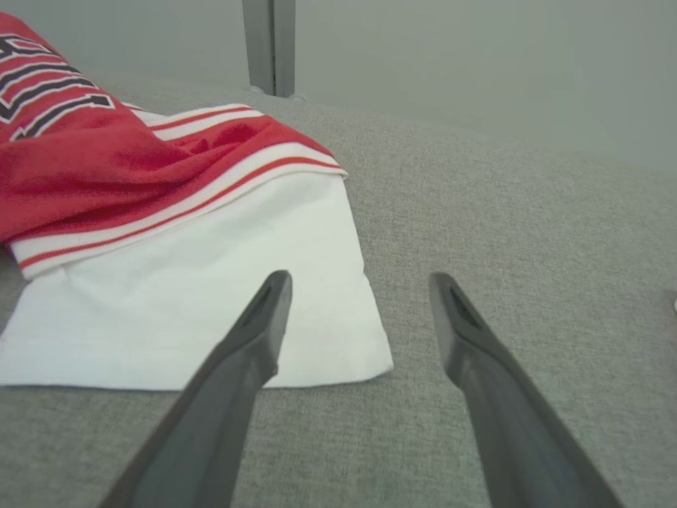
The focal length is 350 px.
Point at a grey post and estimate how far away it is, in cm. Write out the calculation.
Position in the image: (269, 45)
Endpoints: (246, 49), (295, 49)
Apparent span = 295 − 246 = 49 px
Actual span ≈ 7.7 cm
Depth = focal length × actual span ÷ apparent span = 350 × 7.7 ÷ 49 = 55.0 cm
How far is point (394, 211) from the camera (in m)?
0.20
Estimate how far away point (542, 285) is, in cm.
17.4
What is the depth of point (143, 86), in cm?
28.0
